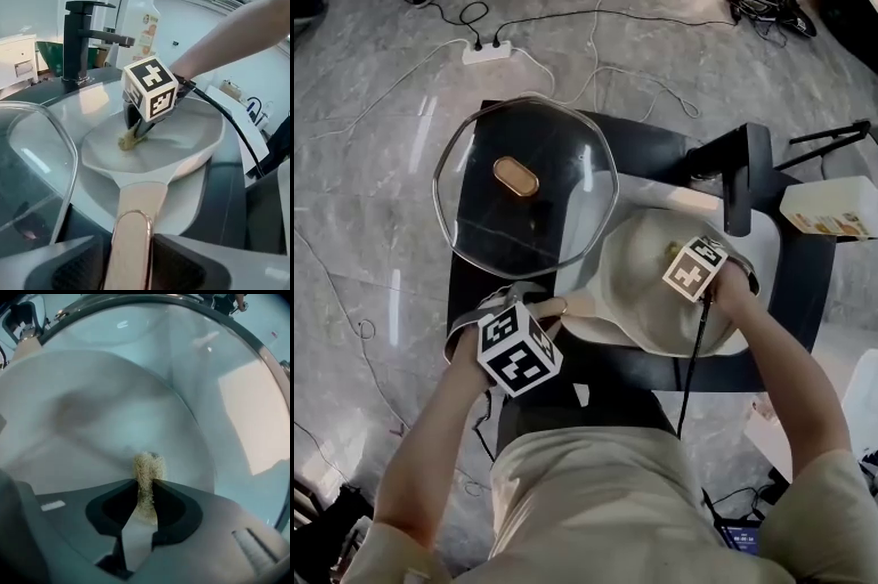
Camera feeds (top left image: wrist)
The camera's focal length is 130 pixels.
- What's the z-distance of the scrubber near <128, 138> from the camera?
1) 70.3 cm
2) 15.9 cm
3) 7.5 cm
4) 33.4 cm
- 4) 33.4 cm
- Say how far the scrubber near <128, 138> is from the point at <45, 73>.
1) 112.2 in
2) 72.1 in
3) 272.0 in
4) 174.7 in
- 1) 112.2 in
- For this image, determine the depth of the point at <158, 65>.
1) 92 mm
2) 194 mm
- 2) 194 mm
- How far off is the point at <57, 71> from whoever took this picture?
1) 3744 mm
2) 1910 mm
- 2) 1910 mm
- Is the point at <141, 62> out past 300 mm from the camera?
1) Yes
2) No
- 2) No
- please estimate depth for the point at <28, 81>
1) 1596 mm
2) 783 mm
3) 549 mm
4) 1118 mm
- 1) 1596 mm
